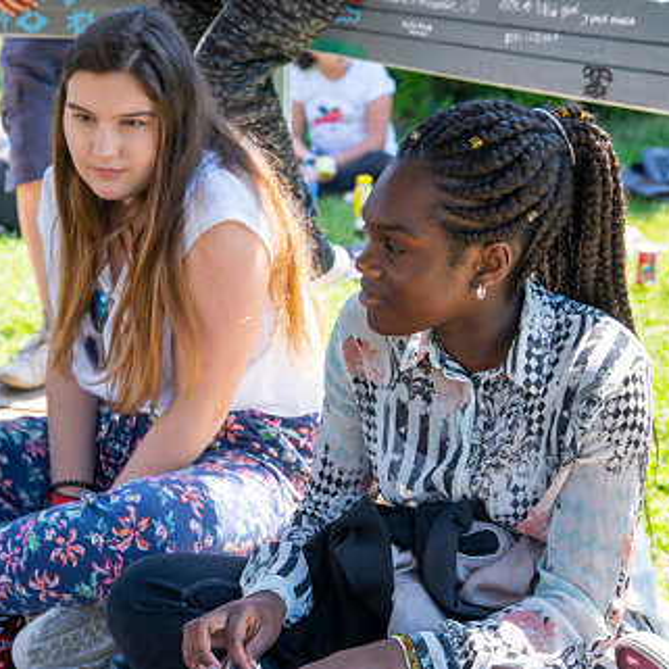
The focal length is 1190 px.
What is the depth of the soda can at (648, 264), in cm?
494.5
